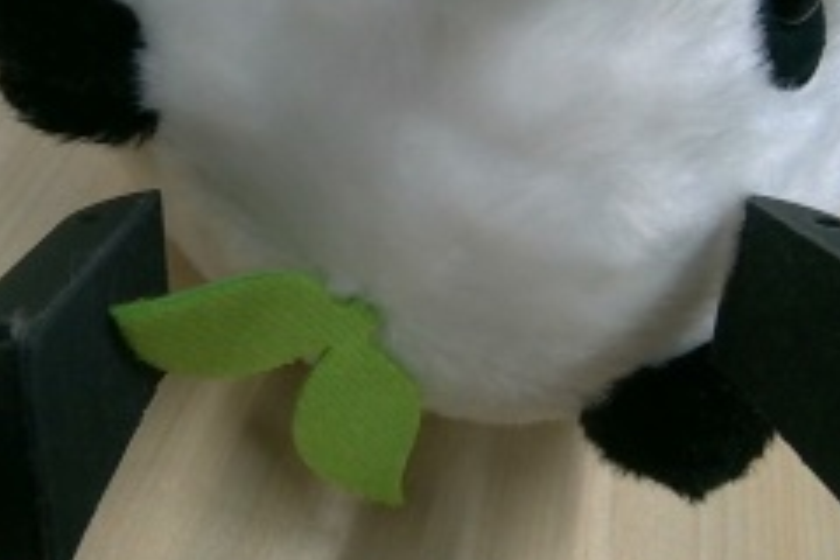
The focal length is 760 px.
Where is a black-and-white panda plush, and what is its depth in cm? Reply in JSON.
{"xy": [477, 12], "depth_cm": 7.1}
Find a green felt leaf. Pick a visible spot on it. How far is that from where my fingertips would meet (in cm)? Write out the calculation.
Where the fingertips would meet: at (447, 229), depth ≈ 11.2 cm
Green felt leaf: at (358, 404), depth ≈ 8.6 cm
Forward = object depth - fingertip depth = 8.6 - 11.2 = -2.6 cm
Right of the fingertips ≈ -1.3 cm
Down from the fingertips ≈ 1.8 cm
Straight-line distance = sqrt(forward^2 + right^2 + down^2) = sqrt((-2.6)^2 + (-1.3)^2 + 1.8^2) = 3.4 cm
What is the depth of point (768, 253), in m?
0.080
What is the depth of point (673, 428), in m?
0.090
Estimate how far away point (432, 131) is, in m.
0.072
